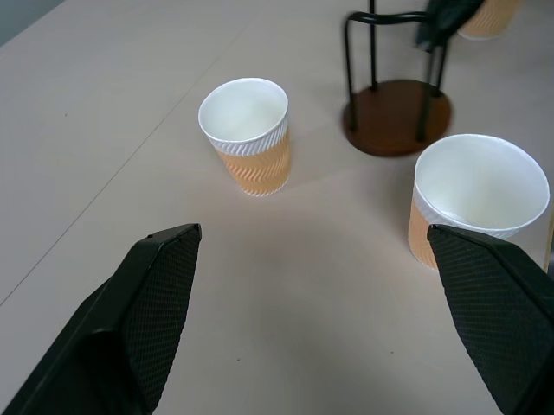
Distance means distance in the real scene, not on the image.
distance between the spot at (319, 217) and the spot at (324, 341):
4.1 inches.
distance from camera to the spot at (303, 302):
10.1 inches.
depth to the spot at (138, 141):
15.1 inches.
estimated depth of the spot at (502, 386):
2.7 inches.
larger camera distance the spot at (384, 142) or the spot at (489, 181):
The spot at (384, 142).
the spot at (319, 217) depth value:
11.6 inches.
